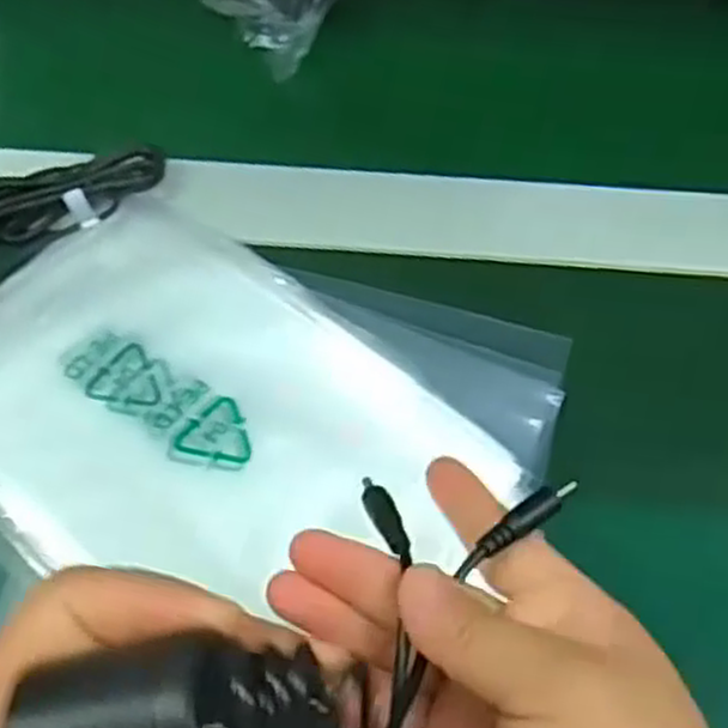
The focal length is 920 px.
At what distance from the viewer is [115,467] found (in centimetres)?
34.7

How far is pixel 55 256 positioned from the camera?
16.42 inches

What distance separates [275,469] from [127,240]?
0.451 feet

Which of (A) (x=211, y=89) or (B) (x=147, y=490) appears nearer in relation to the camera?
(B) (x=147, y=490)

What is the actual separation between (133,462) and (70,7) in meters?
0.568

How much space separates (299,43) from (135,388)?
248mm

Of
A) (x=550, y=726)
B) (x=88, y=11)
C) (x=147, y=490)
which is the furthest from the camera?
(x=88, y=11)

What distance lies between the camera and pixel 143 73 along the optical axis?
0.804 m

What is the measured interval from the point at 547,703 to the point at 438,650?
2.9cm

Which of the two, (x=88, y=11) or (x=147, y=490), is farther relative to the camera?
(x=88, y=11)

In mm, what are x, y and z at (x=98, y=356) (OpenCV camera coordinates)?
(-109, -3, 374)

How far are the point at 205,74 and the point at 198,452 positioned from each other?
56.1cm

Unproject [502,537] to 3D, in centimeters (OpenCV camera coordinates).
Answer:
(3.8, 4.8, 25.6)

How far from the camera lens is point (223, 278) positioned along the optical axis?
398 mm

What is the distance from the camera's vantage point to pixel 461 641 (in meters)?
0.227

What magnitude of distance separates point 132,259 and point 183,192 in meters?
0.063

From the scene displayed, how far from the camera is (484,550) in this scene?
25.6 centimetres

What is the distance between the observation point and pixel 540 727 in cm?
21.4

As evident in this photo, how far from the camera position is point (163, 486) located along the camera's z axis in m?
0.346

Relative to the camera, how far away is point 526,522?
25.7 centimetres

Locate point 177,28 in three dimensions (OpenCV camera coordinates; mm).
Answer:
(-162, -290, 804)

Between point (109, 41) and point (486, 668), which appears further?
point (109, 41)

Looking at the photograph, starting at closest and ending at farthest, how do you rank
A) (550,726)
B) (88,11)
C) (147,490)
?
(550,726), (147,490), (88,11)
